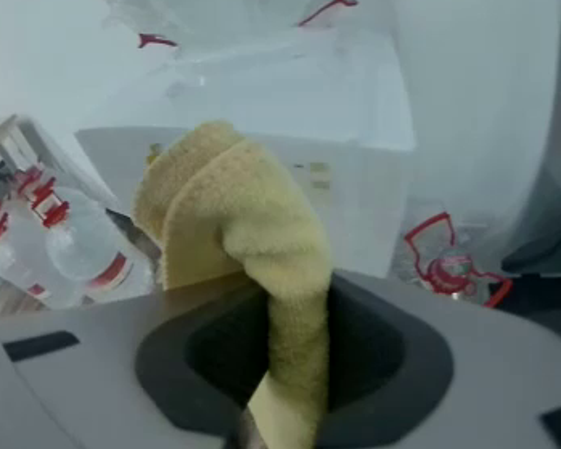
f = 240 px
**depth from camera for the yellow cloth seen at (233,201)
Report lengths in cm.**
6.9 cm.

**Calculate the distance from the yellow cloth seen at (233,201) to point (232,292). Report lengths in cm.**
2.6 cm.

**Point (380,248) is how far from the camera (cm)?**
16.6 cm.

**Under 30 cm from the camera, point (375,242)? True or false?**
True.

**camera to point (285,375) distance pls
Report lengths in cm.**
8.6 cm.

